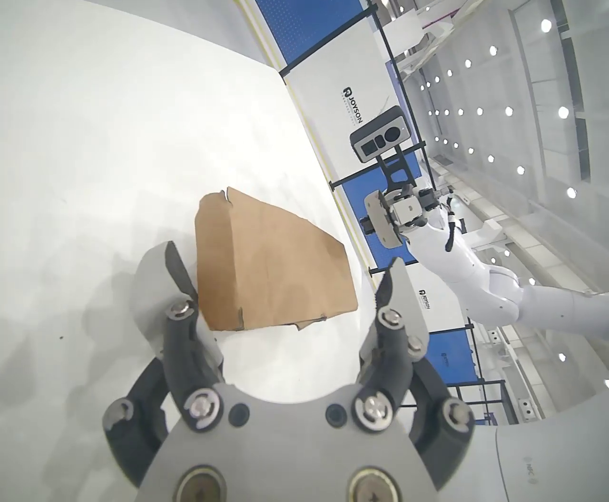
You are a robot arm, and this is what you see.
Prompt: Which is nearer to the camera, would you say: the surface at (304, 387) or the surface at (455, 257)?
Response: the surface at (304, 387)

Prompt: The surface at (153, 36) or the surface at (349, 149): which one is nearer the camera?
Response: the surface at (153, 36)

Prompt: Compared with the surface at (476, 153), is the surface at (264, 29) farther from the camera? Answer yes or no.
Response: no

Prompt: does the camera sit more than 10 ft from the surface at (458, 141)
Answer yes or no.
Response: yes

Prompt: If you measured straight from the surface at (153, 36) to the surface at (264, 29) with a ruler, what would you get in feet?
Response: about 10 ft

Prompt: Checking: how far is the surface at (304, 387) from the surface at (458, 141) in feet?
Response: about 23 ft

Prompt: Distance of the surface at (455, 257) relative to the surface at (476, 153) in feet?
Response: about 22 ft

